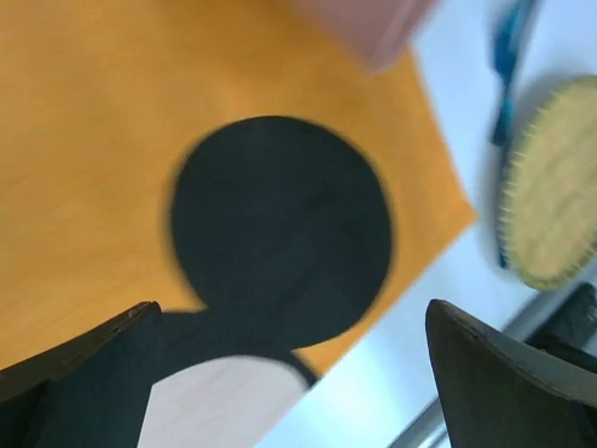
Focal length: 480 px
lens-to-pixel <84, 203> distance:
0.214m
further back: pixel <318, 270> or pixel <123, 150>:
Pixel <318, 270>
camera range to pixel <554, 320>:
0.458m
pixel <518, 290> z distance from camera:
0.428m
